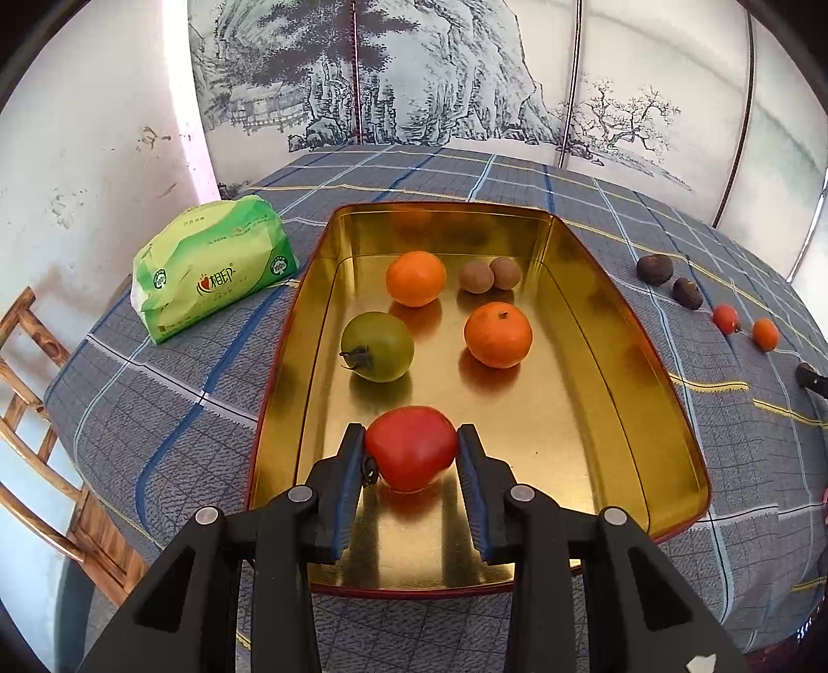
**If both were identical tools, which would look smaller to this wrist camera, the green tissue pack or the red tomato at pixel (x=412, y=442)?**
the green tissue pack

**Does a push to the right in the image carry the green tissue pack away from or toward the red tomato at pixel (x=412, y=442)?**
toward

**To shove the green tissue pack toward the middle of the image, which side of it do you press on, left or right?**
left

